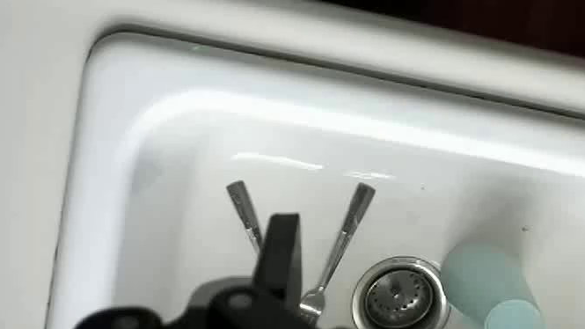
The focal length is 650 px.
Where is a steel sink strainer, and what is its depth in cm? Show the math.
Pixel: (398, 310)
Edges: (354, 319), (442, 290)
Size in the image = √((442 - 354)² + (319 - 290)²) = 93 px
Physical size ≈ 11.1 cm
Depth = focal length · physical size / size in the image = 650 · 11.1 / 93 = 77.6 cm
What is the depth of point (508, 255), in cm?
73.7
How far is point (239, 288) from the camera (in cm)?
11.9
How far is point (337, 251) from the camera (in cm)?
72.2
